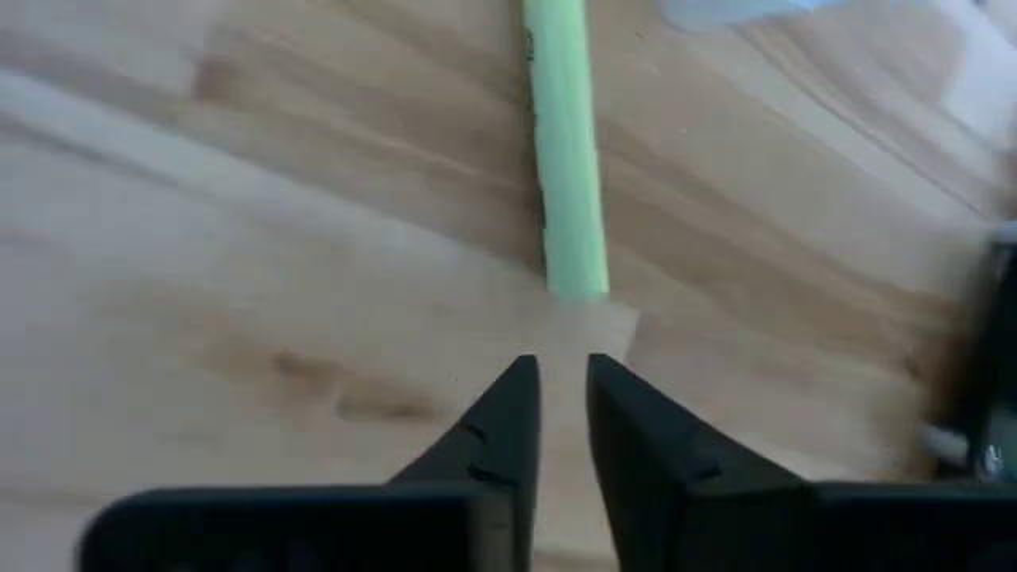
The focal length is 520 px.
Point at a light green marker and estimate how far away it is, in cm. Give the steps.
Location: (563, 205)
Opposite edges: (537, 151), (594, 146)
Size in pixels = sqrt((594 - 537)^2 + (151 - 146)^2) = 57 px
Real size: about 1.7 cm
Depth = focal length * real size / size in pixels = 520 * 1.7 / 57 = 15.5 cm
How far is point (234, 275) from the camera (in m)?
0.135
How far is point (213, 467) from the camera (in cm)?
13.8
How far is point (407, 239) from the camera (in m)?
0.151
